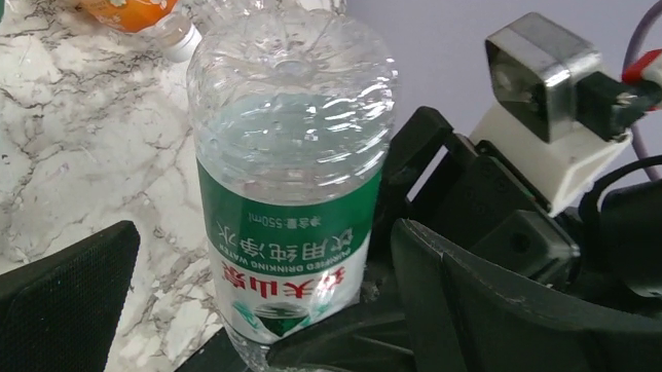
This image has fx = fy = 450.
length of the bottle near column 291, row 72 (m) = 0.12
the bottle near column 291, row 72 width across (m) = 0.06
